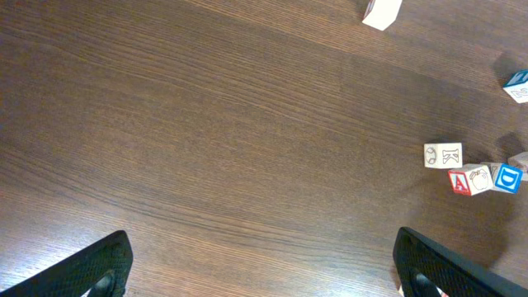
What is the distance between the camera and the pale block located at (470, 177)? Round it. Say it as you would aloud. thirteen inches
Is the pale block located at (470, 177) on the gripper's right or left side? right
